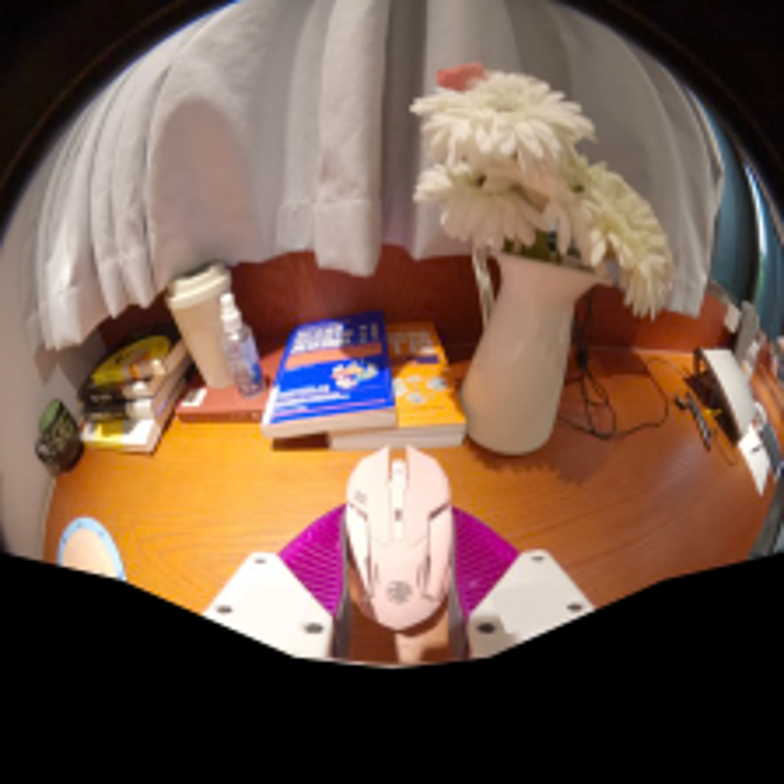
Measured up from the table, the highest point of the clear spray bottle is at 6 in.
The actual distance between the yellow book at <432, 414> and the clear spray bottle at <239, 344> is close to 9 in.
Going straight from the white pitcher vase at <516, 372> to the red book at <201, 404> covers 15 in.
